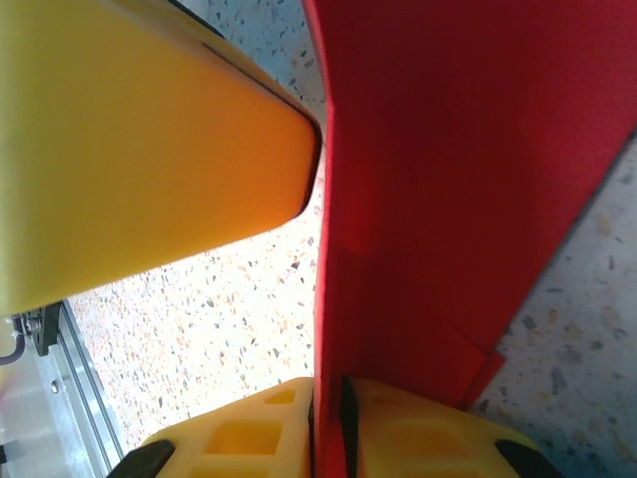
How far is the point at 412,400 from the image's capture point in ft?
0.247

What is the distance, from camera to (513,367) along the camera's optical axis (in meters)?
0.070

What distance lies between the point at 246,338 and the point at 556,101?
0.339 ft

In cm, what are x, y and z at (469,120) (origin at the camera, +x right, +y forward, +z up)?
(2.6, 7.1, 2.1)

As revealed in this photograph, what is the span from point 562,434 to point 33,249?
7.8cm

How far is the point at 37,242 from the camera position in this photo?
4.0 cm

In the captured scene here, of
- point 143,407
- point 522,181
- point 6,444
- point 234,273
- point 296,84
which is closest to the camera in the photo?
point 522,181

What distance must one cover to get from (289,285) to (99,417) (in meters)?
0.217

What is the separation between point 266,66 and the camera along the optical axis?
0.111m

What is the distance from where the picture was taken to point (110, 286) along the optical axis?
22.0 cm

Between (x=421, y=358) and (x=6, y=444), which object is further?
(x=6, y=444)

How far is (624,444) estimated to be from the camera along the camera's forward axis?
0.194ft

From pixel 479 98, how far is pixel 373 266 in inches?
1.47

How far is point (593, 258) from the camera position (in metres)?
0.060

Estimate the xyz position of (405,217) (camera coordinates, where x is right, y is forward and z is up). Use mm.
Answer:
(17, 80, 4)

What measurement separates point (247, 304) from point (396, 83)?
3.09 inches

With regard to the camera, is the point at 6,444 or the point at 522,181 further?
the point at 6,444

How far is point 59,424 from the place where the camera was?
0.334 m

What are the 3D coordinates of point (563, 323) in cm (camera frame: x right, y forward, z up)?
(3.9, 6.4, -1.3)

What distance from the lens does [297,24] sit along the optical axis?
10.1 centimetres

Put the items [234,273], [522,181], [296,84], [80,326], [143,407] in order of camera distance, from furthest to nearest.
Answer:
[80,326] → [143,407] → [234,273] → [296,84] → [522,181]

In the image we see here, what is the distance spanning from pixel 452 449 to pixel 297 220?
63mm

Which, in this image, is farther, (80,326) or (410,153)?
(80,326)
